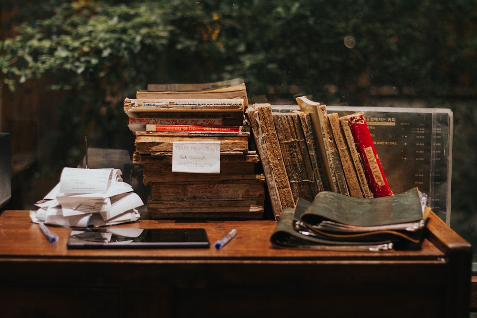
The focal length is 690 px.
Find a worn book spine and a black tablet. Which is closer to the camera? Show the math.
Worn book spine: at (182, 104), depth: about 124.7 cm
Black tablet: at (138, 238), depth: about 112.4 cm
Comparison: 112.4 < 124.7
Answer: black tablet
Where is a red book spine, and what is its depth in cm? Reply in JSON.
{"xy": [369, 157], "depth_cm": 126.6}
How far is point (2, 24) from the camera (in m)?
1.438
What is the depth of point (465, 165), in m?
1.447
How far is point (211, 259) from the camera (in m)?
1.068
